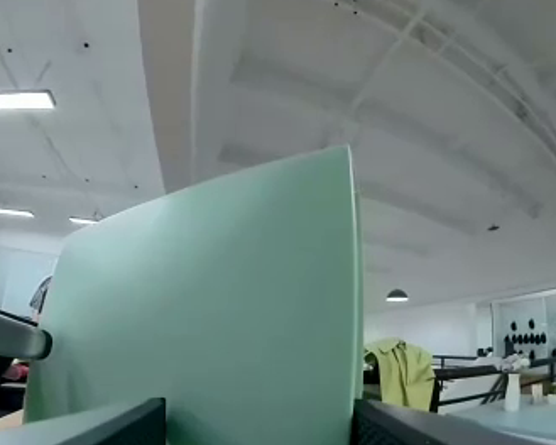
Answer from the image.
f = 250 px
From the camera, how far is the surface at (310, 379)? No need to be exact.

about 8cm

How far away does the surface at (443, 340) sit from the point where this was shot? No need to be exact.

about 529cm

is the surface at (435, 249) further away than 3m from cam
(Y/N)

Y

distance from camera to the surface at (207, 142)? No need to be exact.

about 348cm

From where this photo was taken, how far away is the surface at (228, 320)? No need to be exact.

about 10cm

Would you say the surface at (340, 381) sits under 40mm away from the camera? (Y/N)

N

